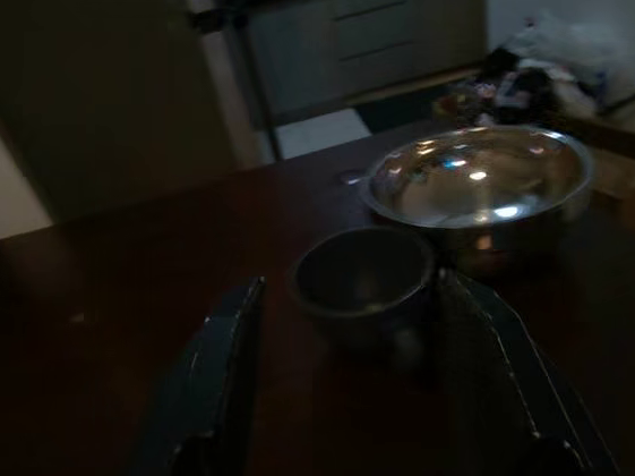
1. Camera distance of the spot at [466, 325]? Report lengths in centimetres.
Roughly 9.2 centimetres from the viewpoint.
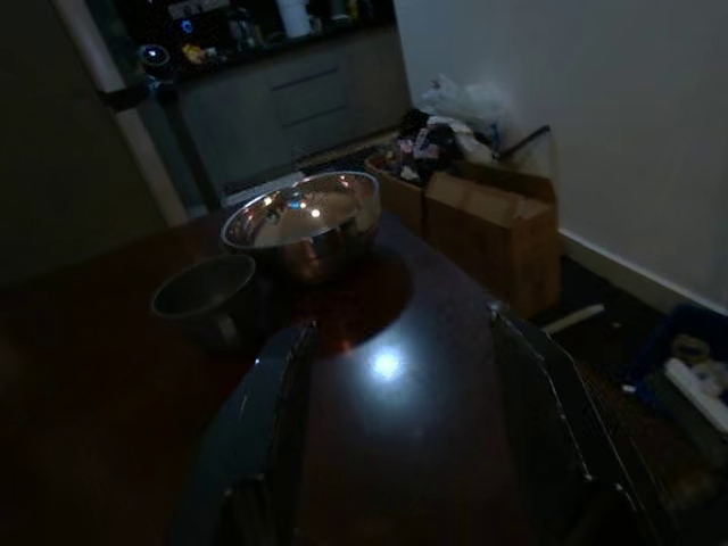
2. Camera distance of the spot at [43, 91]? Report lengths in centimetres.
Roughly 93.4 centimetres from the viewpoint.
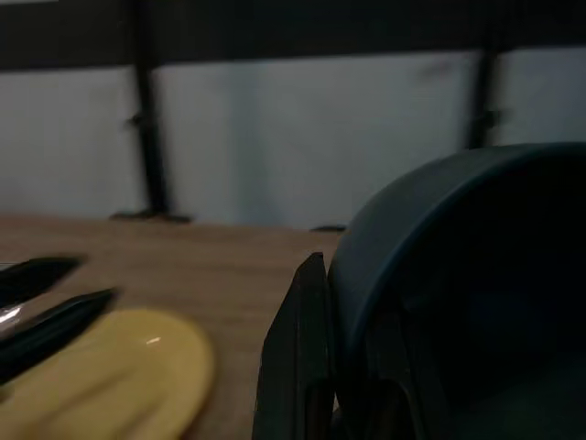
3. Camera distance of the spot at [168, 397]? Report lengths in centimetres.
Roughly 31.6 centimetres from the viewpoint.
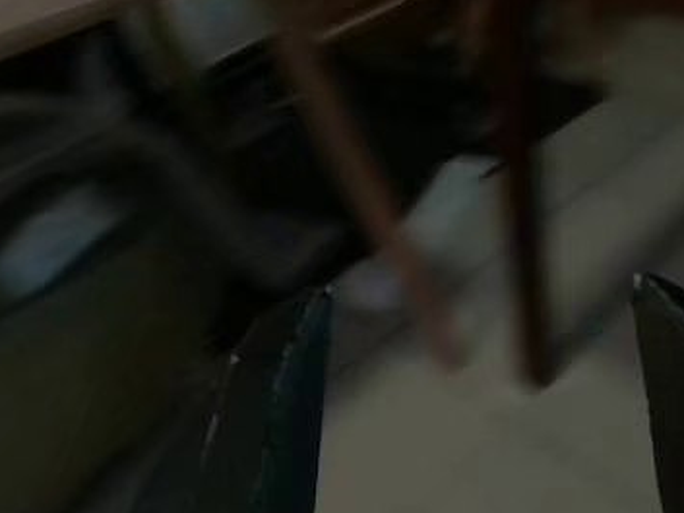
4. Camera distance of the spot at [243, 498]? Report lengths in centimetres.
Roughly 7.3 centimetres from the viewpoint.
